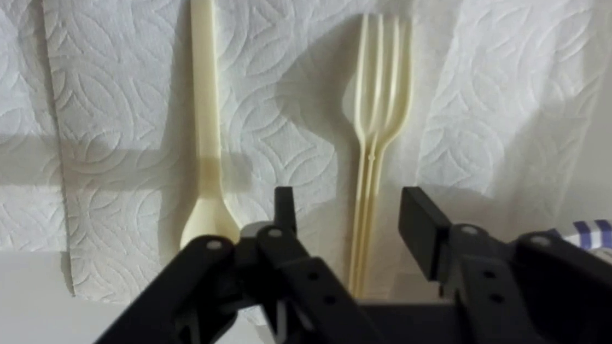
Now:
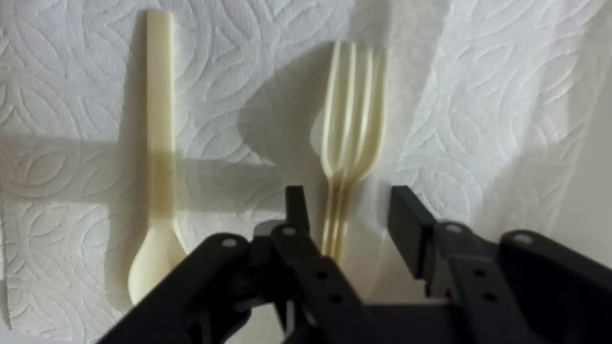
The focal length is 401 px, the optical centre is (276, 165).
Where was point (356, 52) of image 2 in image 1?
[383, 23]
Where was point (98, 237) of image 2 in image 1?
[151, 207]
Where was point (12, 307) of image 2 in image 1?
[75, 275]
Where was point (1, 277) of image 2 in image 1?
[64, 248]
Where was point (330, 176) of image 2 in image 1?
[362, 139]
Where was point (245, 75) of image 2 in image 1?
[281, 50]
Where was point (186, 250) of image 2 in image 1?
[231, 215]
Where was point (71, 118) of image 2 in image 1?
[124, 99]
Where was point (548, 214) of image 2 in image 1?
[566, 165]
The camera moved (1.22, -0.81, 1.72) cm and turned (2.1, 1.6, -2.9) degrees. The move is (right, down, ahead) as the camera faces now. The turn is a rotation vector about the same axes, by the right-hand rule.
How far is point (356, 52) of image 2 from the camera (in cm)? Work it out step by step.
Match in image 1: (383, 23)
Lens distortion: small
Corrected for the turn = (383, 23) rotated by (-2.1, -1.6, 2.9) degrees = (376, 45)
Disparity in x = 376 − 356 = 20 px
Pixels from centre = 376 − 276 = 100 px
Depth = (focal length × move right − pixels from centre × move ahead) ÷ disparity = (401 × 1.22 − 100 × 1.72) ÷ 20 = (489.22 − 172) ÷ 20 = 317.22 ÷ 20 = 15.9 cm
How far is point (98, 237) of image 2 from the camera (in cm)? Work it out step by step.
Match in image 1: (151, 207)
Lens distortion: small
Corrected for the turn = (151, 207) rotated by (-2.1, -1.6, 2.9) degrees = (136, 216)
Disparity in x = 136 − 98 = 38 px
Pixels from centre = 136 − 276 = -140 px
Depth = (focal length × move right − pixels from centre × move ahead) ÷ disparity = (401 × 1.22 − (-140) × 1.72) ÷ 38 = (489.22 − (-240.8)) ÷ 38 = 730.02 ÷ 38 = 19.2 cm
